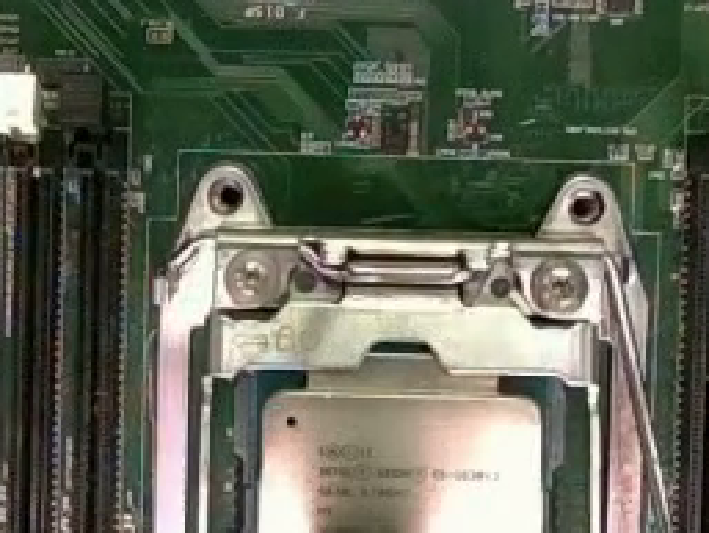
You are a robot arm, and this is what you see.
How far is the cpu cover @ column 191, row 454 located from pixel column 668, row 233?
8.2 centimetres
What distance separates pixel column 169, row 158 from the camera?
17.1 centimetres
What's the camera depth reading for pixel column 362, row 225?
17.2 centimetres
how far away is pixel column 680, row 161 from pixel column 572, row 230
2.0 centimetres
